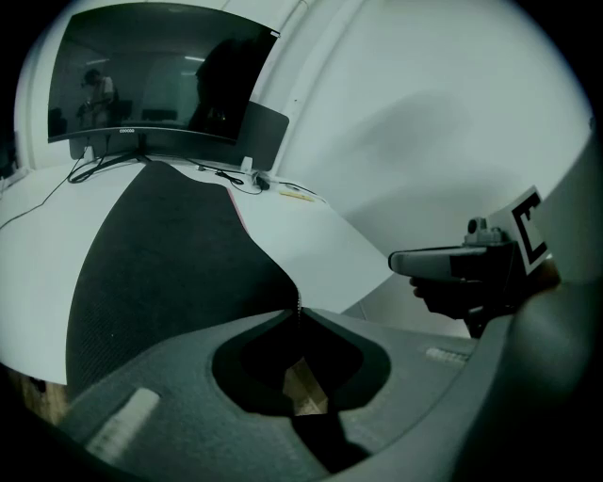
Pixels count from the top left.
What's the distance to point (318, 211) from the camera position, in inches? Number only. 19.4
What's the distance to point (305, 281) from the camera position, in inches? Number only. 8.5
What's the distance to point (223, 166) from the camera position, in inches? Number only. 18.3
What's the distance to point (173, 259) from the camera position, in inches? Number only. 5.6
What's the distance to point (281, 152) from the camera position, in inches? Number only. 22.5
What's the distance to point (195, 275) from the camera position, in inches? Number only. 5.7
